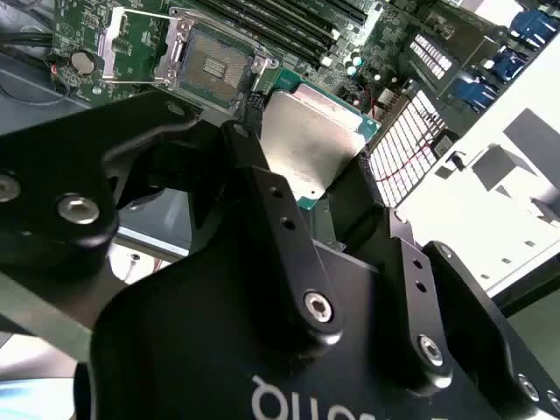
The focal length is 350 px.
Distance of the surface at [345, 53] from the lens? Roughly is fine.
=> 12 inches
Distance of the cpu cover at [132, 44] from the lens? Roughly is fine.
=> 12 inches
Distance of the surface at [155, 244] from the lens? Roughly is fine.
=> 10 inches
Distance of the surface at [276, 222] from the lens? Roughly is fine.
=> 3 inches
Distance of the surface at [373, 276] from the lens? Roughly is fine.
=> 4 inches
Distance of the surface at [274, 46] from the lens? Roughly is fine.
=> 12 inches
